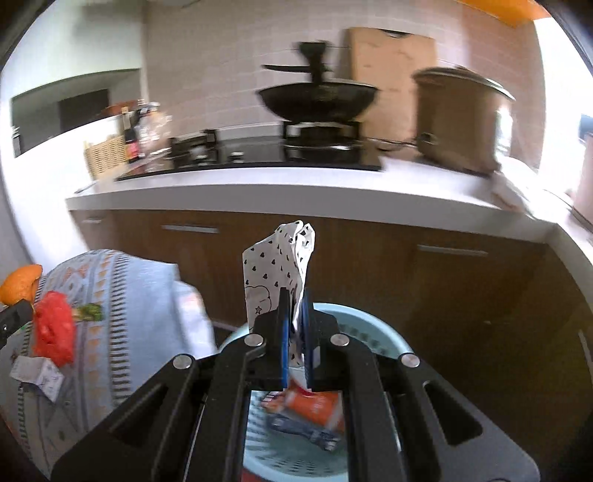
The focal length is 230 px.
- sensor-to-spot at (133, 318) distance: 252 mm
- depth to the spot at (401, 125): 649 mm
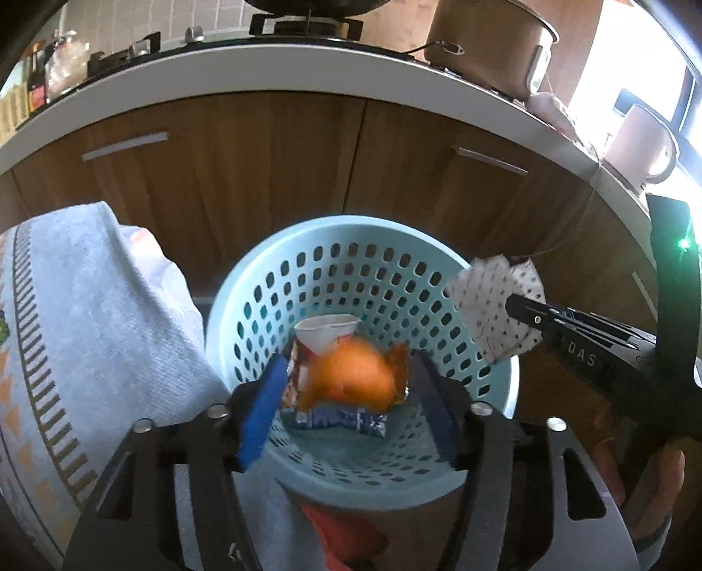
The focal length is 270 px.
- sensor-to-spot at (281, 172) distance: 303 mm
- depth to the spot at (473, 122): 256 mm
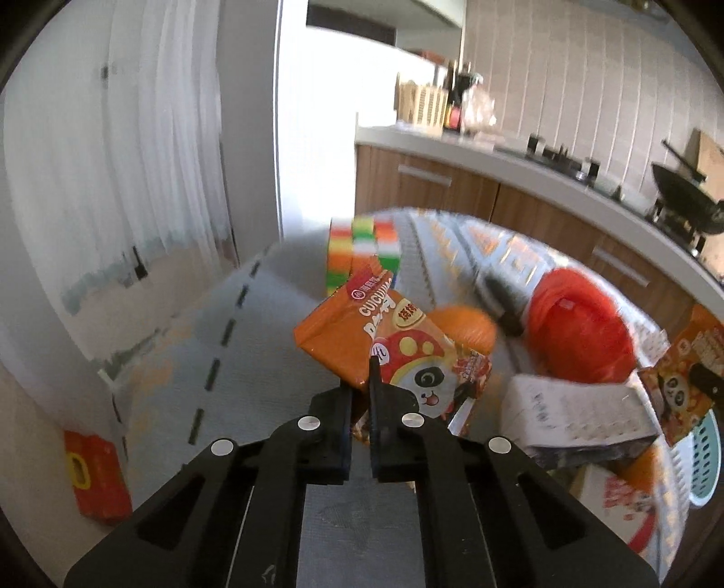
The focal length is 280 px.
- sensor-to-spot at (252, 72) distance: 435 mm
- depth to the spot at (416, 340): 141 mm
